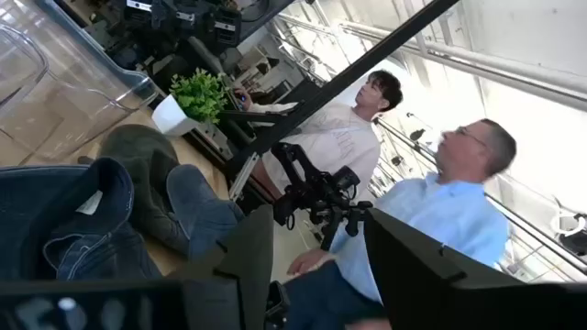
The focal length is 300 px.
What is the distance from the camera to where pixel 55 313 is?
0.036 meters

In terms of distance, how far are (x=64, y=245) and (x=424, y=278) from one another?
0.267m

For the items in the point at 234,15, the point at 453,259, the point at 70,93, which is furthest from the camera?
the point at 234,15

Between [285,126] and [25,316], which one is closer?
[25,316]

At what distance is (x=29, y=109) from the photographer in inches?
11.47

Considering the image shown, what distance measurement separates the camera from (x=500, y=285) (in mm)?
49

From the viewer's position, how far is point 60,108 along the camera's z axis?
329 millimetres

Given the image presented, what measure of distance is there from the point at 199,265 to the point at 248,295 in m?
0.013

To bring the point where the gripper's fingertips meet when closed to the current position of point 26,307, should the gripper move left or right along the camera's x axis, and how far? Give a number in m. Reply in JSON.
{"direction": "left", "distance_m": 0.043}

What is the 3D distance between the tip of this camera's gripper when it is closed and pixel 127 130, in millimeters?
407

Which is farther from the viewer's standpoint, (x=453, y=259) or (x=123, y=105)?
(x=123, y=105)

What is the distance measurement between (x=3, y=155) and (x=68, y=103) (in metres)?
0.128

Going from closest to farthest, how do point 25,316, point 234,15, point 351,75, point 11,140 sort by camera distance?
point 25,316 < point 11,140 < point 234,15 < point 351,75

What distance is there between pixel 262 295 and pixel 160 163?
0.418 meters

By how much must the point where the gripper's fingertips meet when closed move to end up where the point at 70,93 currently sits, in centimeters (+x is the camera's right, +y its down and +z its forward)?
(-28.6, -11.0, 24.9)

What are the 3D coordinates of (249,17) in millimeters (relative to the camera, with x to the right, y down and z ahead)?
(-86, -280, 550)

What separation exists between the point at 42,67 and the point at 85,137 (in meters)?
0.099

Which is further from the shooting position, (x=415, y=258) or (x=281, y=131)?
(x=281, y=131)

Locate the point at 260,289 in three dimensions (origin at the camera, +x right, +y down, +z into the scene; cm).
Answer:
(-1.0, 3.3, 8.1)

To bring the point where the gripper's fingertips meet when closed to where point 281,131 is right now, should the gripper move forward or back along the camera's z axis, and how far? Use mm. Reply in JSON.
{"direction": "forward", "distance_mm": 698}

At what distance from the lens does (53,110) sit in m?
0.317

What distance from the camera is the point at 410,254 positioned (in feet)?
0.241

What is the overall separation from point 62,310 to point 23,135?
0.323 meters

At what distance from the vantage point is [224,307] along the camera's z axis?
51 mm

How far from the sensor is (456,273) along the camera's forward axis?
0.203 feet

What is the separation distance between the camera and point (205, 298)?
4.3 centimetres

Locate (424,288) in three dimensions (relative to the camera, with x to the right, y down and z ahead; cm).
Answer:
(2.9, 2.8, 6.8)
